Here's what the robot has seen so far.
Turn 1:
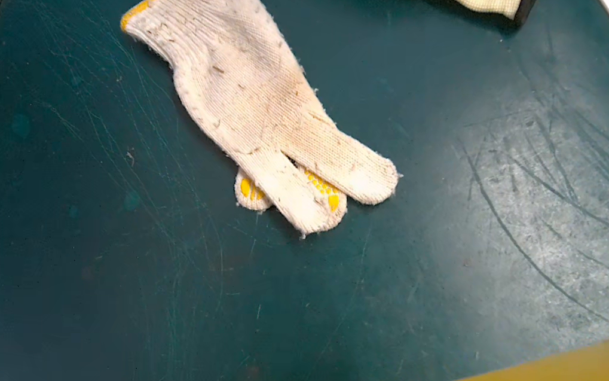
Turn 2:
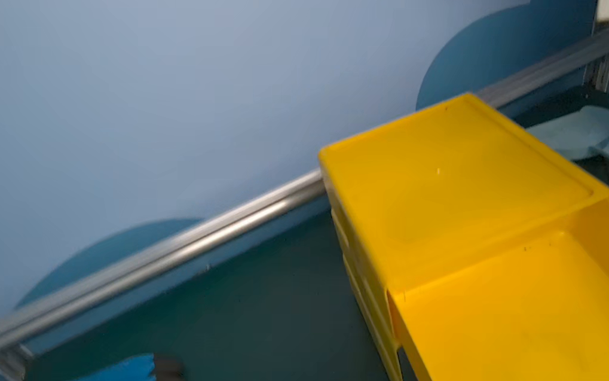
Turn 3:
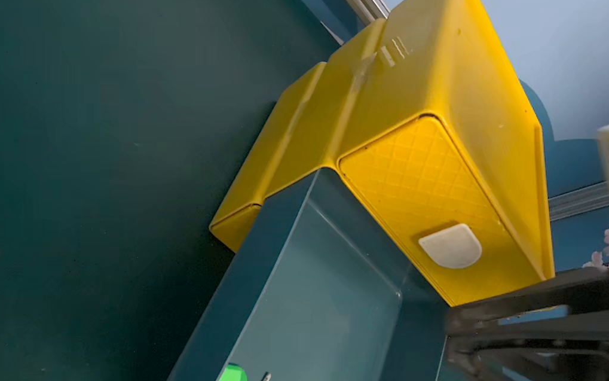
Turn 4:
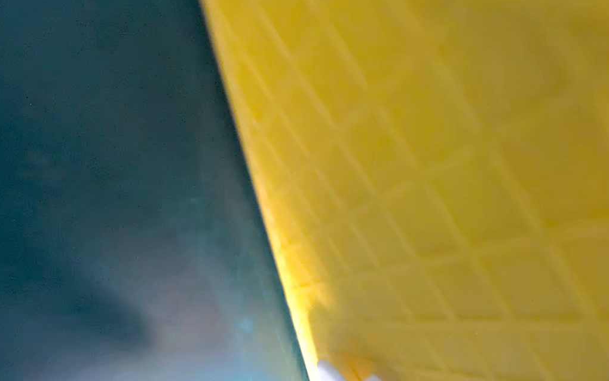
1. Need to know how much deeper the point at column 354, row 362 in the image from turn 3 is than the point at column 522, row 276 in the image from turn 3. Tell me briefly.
Just about 0.053 m.
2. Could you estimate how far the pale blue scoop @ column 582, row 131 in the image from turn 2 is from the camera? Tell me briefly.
0.632 m, roughly.
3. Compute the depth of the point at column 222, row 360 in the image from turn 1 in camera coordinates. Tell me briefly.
That's 0.245 m.
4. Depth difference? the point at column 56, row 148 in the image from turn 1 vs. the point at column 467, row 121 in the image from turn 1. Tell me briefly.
Roughly 0.057 m.
